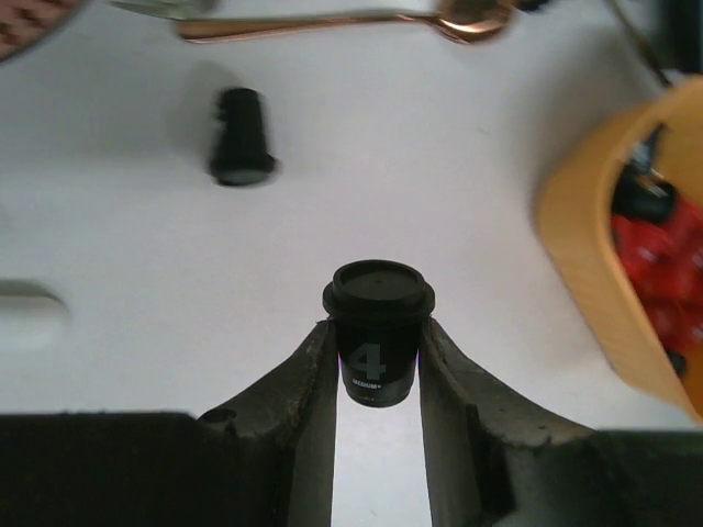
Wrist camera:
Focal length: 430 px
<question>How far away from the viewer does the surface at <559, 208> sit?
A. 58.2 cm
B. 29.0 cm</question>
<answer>B. 29.0 cm</answer>
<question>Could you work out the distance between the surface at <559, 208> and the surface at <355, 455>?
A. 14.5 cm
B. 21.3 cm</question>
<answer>B. 21.3 cm</answer>
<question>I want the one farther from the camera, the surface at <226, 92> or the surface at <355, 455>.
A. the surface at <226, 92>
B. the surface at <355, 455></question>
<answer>B. the surface at <355, 455></answer>
